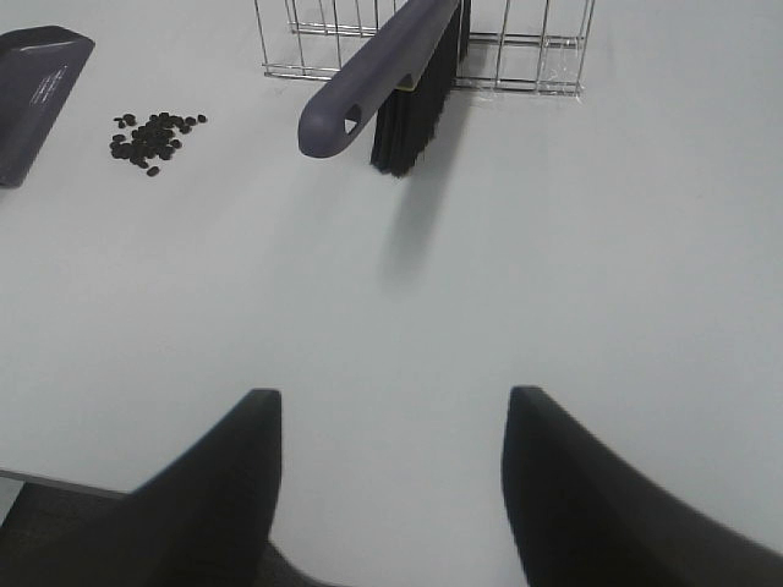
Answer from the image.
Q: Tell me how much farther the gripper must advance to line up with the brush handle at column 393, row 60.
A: About 28.9 cm.
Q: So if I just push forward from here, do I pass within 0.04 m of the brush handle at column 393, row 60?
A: No.
